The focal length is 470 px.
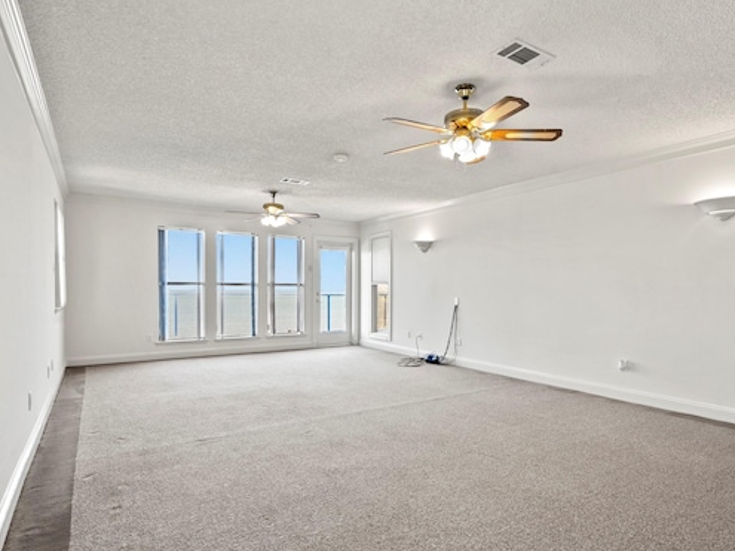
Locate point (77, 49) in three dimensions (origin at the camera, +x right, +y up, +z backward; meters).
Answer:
(-1.68, 1.31, -2.89)

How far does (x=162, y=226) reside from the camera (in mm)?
7912

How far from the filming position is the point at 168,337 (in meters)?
8.03

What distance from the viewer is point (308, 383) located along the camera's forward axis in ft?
19.3

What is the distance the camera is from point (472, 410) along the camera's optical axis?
4.58 meters

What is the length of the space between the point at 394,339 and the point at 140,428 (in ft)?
17.1

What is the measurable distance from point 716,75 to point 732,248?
1.85 m

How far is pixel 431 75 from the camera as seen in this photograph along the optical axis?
3.09 m

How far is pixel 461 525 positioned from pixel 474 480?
574mm

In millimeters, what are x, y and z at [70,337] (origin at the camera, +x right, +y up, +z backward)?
(-4296, -914, -7128)

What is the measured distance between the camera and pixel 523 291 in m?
6.13

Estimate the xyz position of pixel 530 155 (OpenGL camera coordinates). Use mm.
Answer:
(1687, 1233, -4812)

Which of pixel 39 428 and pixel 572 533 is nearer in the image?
pixel 572 533

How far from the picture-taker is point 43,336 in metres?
4.14

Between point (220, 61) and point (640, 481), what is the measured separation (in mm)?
3695

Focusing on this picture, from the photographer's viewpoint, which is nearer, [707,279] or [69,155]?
[707,279]

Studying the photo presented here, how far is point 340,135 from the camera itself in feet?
14.3

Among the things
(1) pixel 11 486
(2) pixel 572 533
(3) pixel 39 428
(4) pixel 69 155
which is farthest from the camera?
(4) pixel 69 155

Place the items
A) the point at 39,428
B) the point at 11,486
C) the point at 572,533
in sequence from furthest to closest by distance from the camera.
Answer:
the point at 39,428
the point at 11,486
the point at 572,533

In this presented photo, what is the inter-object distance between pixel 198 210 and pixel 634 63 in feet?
22.9

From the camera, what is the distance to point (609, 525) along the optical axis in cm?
234

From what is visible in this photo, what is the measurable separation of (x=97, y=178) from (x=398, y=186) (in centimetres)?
386
